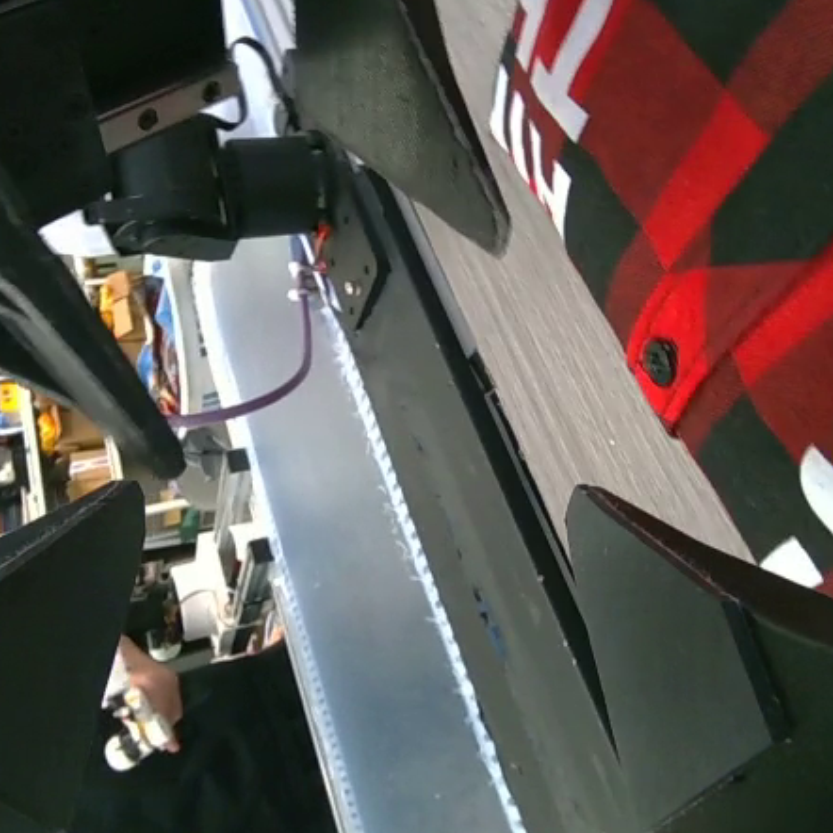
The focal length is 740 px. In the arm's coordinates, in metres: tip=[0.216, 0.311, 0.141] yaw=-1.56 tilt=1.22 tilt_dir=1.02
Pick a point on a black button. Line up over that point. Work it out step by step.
Black button: pixel (658, 359)
Going straight down, the gripper lands at: (692, 429)
Offset right in the image ~ -0.012 m
Offset up in the image ~ 0.015 m
Image right, in the arm's axes = (cos(yaw), sin(yaw)) = (cos(-1.56), sin(-1.56)) = (0.011, -1.000)
Image up, in the arm's axes = (-sin(yaw), cos(yaw)) = (1.000, 0.011)
Move = offset right * image right + offset up * image up = -0.012 * (0.011, -1.000) + 0.015 * (1.000, 0.011) = (0.015, 0.012) m
Target = tip + move = (0.216, 0.311) + (0.015, 0.012) = (0.231, 0.323) m
Length of the move = sqrt(0.015**2 + 0.012**2) = 0.019 m
Lined up before moving (within 0.02 m)? 0.019 < 0.02, so yes
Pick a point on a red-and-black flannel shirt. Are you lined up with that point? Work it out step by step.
Red-and-black flannel shirt: pixel (734, 132)
Going straight down, the gripper lands at: (692, 429)
Offset right in the image ~ 0.002 m
Offset up in the image ~ 0.070 m
Image right, in the arm's axes = (cos(yaw), sin(yaw)) = (cos(-1.56), sin(-1.56)) = (0.011, -1.000)
Image up, in the arm's axes = (-sin(yaw), cos(yaw)) = (1.000, 0.011)
Move = offset right * image right + offset up * image up = 0.002 * (0.011, -1.000) + 0.070 * (1.000, 0.011) = (0.070, -0.001) m
Target = tip + move = (0.216, 0.311) + (0.070, -0.001) = (0.286, 0.310) m
Length of the move = sqrt(0.070**2 + (-0.001)**2) = 0.070 m
Lined up (within 0.02 m)? 0.070 >= 0.02, so no
